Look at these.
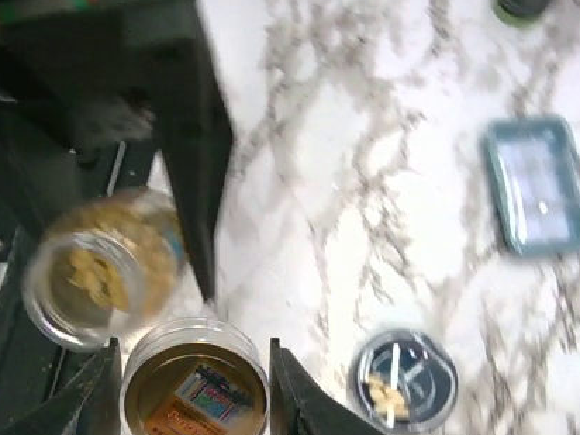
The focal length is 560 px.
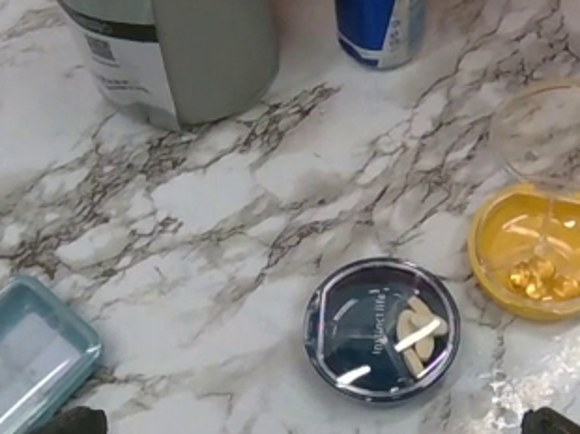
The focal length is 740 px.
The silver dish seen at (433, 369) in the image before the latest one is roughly 7.7 centimetres across.
